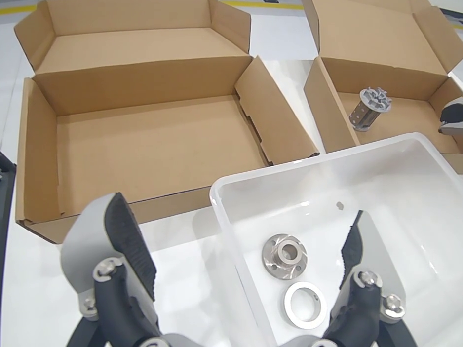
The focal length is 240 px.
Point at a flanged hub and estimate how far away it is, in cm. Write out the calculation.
Position in the image: (283, 256)
Edges: (267, 240), (301, 274)
Span in pixels = √((301 - 267)² + (274 - 240)²) = 48 px
Actual span ≈ 5.8 cm
Depth = focal length · actual span / span in pixels = 240 · 5.8 / 48 = 29.0 cm
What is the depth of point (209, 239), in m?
0.30
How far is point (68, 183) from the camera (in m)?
0.31
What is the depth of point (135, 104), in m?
0.38
